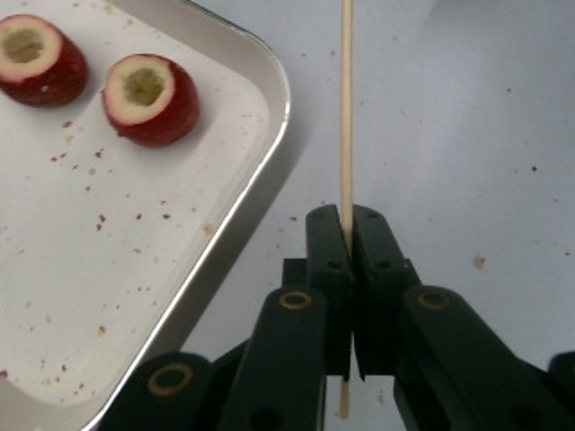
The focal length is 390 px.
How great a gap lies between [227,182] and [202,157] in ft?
0.04

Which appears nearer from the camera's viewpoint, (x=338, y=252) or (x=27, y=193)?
(x=338, y=252)

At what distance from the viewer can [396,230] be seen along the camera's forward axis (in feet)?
0.45

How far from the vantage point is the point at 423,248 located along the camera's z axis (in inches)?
5.27

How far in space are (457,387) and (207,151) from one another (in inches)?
4.58

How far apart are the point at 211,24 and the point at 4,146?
9.1 centimetres

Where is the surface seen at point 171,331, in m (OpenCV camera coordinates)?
(-0.040, 0.040, 0.136)

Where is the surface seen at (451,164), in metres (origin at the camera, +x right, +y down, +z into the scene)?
(0.059, -0.019, 0.138)

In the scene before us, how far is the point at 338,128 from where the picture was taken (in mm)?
145

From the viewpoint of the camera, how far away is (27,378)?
5.29 inches

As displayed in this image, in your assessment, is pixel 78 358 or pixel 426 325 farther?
pixel 78 358

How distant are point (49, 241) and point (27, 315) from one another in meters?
0.03

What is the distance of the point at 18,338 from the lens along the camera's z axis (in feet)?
0.45

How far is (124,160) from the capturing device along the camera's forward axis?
0.476ft

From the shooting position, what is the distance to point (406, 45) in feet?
0.49

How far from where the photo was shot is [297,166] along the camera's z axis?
0.470 feet

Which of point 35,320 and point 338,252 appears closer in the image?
point 338,252
